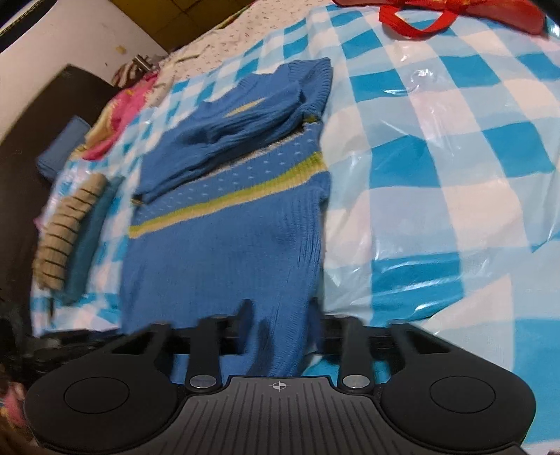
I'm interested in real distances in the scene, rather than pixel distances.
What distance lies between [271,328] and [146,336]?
3.09 inches

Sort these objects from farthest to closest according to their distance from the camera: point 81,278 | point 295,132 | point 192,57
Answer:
point 192,57, point 81,278, point 295,132

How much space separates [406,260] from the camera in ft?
0.431

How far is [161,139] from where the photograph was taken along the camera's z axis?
444 mm

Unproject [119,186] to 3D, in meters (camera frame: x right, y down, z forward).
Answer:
(-0.378, -0.128, 0.515)

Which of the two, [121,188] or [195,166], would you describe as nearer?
[195,166]

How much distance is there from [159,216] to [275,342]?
283 millimetres

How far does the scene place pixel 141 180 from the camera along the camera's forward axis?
1.311 ft

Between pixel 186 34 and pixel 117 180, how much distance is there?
2.097 m

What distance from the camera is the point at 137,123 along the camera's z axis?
0.618 metres

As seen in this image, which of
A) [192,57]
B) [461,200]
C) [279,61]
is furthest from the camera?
[192,57]

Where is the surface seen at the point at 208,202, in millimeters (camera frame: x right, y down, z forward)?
(-87, -46, 300)

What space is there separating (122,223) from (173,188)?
166 millimetres

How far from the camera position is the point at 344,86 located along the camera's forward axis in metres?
0.243

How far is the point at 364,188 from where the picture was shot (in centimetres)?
18.0

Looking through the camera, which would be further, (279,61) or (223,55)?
(223,55)

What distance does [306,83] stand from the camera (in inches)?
11.09

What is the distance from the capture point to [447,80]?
0.182 meters

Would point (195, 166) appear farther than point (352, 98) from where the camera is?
Yes

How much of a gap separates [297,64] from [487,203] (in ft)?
1.034

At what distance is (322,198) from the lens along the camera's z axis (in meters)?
0.203

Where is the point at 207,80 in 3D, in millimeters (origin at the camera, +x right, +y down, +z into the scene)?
(-170, -369, 499)

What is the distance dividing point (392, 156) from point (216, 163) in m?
0.212
